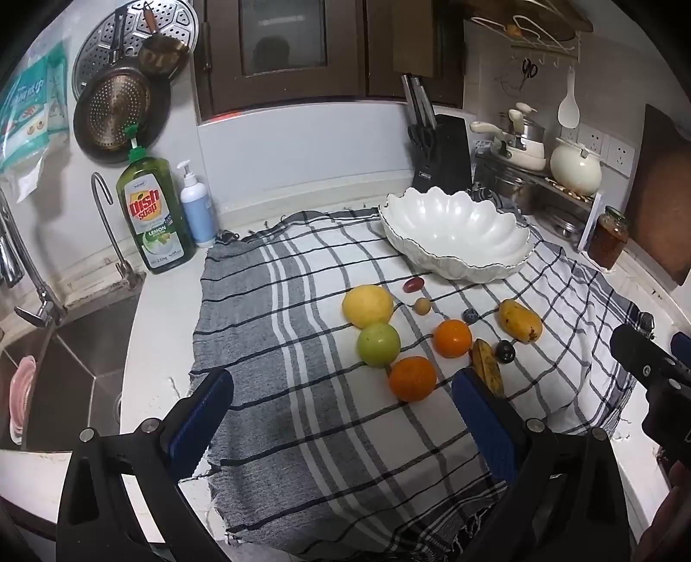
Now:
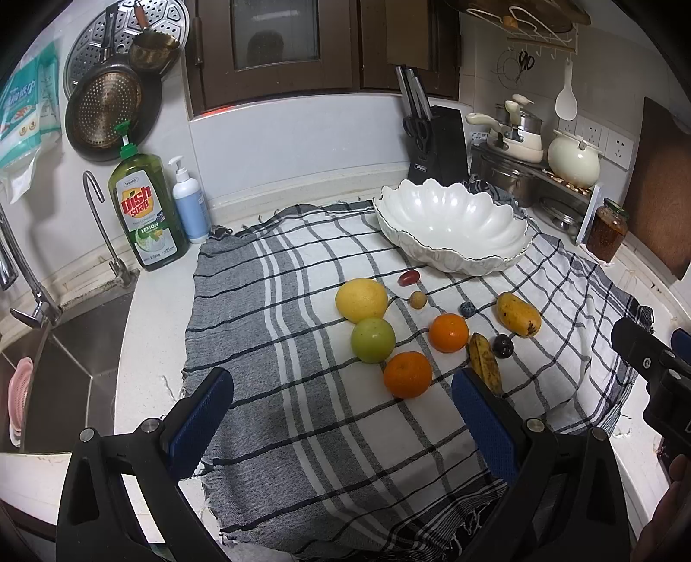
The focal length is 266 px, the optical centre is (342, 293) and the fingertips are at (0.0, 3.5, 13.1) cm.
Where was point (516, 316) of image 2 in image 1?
[518, 323]
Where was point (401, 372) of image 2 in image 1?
[406, 376]
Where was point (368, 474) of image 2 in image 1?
[373, 475]
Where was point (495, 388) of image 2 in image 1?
[497, 392]
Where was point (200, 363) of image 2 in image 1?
[208, 366]
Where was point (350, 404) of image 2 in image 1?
[356, 407]
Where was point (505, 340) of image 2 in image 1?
[507, 346]
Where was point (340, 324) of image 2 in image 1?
[347, 329]
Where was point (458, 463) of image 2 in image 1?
[460, 465]
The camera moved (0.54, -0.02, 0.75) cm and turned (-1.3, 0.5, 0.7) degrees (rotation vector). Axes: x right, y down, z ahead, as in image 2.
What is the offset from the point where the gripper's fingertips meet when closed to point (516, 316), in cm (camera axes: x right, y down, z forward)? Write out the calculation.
Match in image 1: (518, 323)
Lens distortion: too large to triangulate
Depth ≈ 28.4 cm
Right of the camera ≈ 22.0 cm
Down from the camera ≈ 2.9 cm
From the fingertips = (right, down, depth) − fingertips = (22.0, 2.9, 28.4) − (0.0, 3.5, 13.1) = (22.0, -0.6, 15.3) cm
Would closing now pinch that exact spot? no
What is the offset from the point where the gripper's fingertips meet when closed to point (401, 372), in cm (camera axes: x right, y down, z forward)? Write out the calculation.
Match in image 1: (406, 376)
Lens distortion: small
With the camera's turn undone = (406, 376) rotated by (1.3, -0.5, -0.7) degrees = (404, 368)
Shift in y = 368 − 372 = -4 px, too small to triangulate
Depth ≈ 23.7 cm
Right of the camera ≈ 5.5 cm
Down from the camera ≈ 7.4 cm
From the fingertips = (right, down, depth) − fingertips = (5.5, 7.4, 23.7) − (0.0, 3.5, 13.1) = (5.5, 3.9, 10.6) cm
Would closing now pinch that exact spot? no
